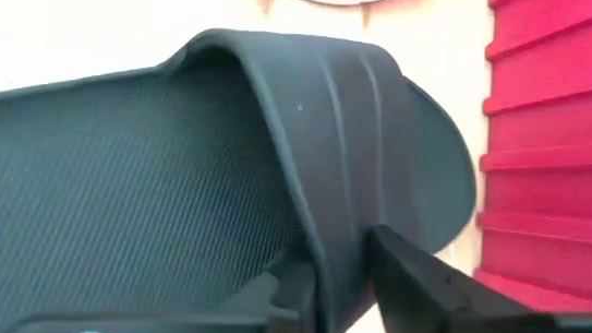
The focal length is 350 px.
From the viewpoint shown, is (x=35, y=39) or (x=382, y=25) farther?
(x=382, y=25)

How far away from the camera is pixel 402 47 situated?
0.176 meters

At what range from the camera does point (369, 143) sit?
10.8 cm

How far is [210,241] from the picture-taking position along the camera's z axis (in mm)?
115

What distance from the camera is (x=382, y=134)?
0.116 m

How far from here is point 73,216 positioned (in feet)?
0.342

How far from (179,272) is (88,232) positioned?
0.029m

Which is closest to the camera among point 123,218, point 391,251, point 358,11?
point 391,251

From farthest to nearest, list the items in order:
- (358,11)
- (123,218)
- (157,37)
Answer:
(358,11)
(157,37)
(123,218)

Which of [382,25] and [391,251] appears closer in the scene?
[391,251]

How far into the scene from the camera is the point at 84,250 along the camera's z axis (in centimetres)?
10.4

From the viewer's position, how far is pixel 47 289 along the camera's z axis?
10.1 centimetres

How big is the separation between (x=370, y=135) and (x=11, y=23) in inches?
4.74

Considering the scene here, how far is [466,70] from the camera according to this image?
19.1cm

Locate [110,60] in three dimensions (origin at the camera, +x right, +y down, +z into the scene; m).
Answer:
(-0.065, -0.037, 0.128)

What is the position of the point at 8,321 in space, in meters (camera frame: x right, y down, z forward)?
(-0.079, 0.043, 0.098)

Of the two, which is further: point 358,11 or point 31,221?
point 358,11

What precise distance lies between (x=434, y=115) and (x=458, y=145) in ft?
0.068

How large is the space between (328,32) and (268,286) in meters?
0.128

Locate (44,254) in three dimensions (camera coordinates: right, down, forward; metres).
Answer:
(-0.071, 0.025, 0.101)

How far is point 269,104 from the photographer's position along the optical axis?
3.23 inches

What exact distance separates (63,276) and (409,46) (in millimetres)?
172

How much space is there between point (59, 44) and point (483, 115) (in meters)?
0.199
